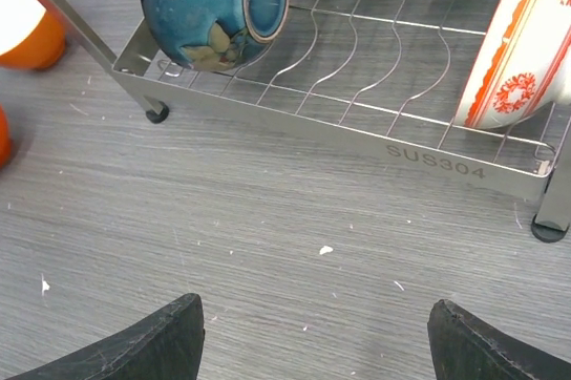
(1) how far do I still have to push forward to be even with the dish rack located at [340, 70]
(in cm) Number only.
Solution: 30.9
(2) Is the gripper currently to the right of the dish rack, so that it must move left?
Solution: nope
